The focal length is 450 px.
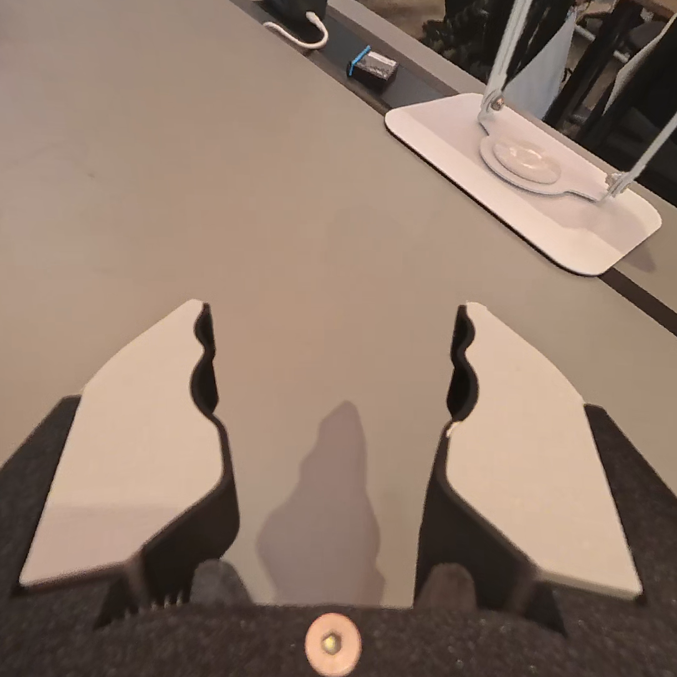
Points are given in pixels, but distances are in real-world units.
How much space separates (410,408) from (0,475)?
6.98 inches

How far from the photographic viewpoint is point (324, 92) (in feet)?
1.313

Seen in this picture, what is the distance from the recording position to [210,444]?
7.8 centimetres

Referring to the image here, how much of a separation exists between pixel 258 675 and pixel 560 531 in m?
0.046

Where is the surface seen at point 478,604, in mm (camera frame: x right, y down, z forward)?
(22, 42, 71)

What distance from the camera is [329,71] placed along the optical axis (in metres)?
0.428

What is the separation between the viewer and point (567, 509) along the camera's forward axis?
0.225 feet

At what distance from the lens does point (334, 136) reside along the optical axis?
14.18 inches

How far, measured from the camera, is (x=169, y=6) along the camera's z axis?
1.420 ft

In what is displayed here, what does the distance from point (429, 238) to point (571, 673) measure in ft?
0.936

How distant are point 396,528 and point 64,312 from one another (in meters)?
0.181

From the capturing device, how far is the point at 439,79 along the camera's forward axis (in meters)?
0.475

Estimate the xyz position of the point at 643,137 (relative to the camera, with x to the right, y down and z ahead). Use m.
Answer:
(0.678, -0.447, 0.990)

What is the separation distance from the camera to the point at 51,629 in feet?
0.175

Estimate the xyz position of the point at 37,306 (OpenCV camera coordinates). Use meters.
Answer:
(-0.142, -0.015, 0.211)

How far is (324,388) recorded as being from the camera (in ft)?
0.722
